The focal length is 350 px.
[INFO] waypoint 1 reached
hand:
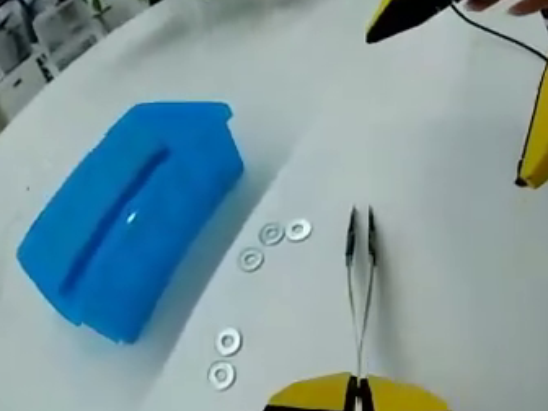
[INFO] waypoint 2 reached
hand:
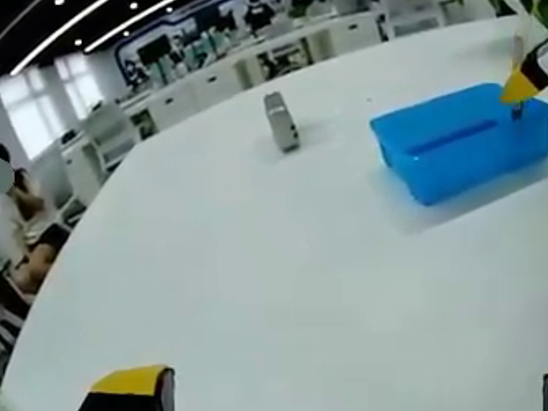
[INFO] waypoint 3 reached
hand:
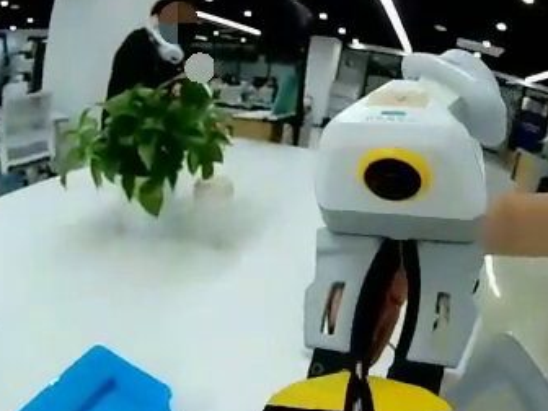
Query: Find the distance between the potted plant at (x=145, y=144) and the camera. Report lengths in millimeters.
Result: 597 mm
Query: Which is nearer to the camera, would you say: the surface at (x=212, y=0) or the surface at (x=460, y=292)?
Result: the surface at (x=460, y=292)
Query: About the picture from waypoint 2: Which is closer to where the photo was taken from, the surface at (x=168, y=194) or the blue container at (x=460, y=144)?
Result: the blue container at (x=460, y=144)
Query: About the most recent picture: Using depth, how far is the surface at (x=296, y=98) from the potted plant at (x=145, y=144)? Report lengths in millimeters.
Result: 1429 mm
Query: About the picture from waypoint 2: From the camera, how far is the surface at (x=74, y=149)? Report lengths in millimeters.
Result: 2744 mm
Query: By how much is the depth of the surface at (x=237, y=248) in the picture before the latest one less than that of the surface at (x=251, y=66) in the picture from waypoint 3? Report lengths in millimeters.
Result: 4675 mm
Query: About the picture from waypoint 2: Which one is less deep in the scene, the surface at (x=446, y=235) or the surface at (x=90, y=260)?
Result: the surface at (x=446, y=235)
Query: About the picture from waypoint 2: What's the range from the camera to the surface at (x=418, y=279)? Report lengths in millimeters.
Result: 226 mm
